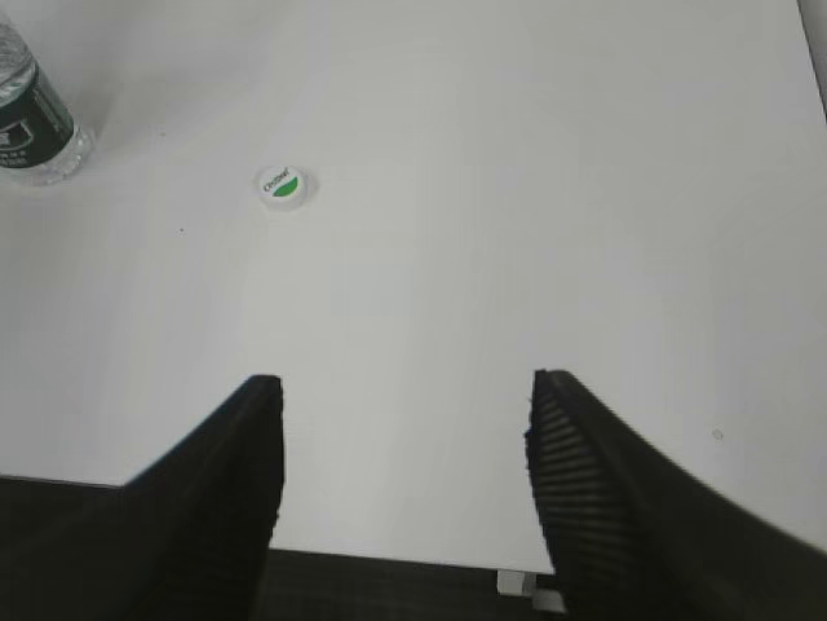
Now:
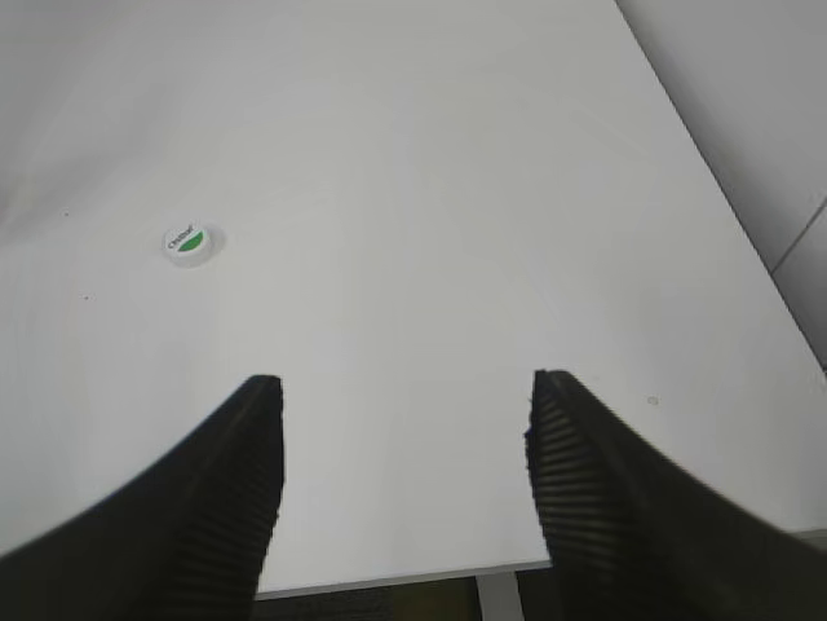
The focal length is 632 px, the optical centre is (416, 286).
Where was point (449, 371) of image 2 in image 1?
[513, 369]
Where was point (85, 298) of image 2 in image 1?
[181, 230]
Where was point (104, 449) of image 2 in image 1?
[186, 386]
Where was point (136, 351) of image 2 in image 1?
[223, 293]
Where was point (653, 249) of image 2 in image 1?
[754, 272]
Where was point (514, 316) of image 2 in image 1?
[591, 322]
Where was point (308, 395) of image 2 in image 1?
[375, 368]
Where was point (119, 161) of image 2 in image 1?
[224, 82]
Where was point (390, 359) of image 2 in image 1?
[459, 345]
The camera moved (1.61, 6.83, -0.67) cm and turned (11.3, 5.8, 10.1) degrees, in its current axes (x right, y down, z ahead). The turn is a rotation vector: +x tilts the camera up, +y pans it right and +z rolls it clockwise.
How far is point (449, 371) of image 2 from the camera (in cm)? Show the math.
In image 1: (513, 369)
Lens distortion: small
Corrected for the turn = (513, 369) rotated by (-11.3, -5.8, -10.1) degrees = (476, 485)
Parallax in y = 485 − 371 = 114 px
Pixels from centre = 485 − 286 = 199 px
Depth = (focal length × move down − pixels from centre × move ahead) ÷ parallax = (632 × 6.83 − 199 × (-0.67)) ÷ 114 = (4316.56 − (-133.33)) ÷ 114 = 4449.89 ÷ 114 = 39.0 cm
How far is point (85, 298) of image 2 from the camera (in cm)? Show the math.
In image 1: (181, 230)
Lens distortion: small
Corrected for the turn = (181, 230) rotated by (-11.3, -5.8, -10.1) degrees = (107, 405)
Parallax in y = 405 − 298 = 107 px
Pixels from centre = 405 − 286 = 119 px
Depth = (focal length × move down − pixels from centre × move ahead) ÷ parallax = (632 × 6.83 − 119 × (-0.67)) ÷ 107 = (4316.56 − (-79.73)) ÷ 107 = 4396.29 ÷ 107 = 41.1 cm
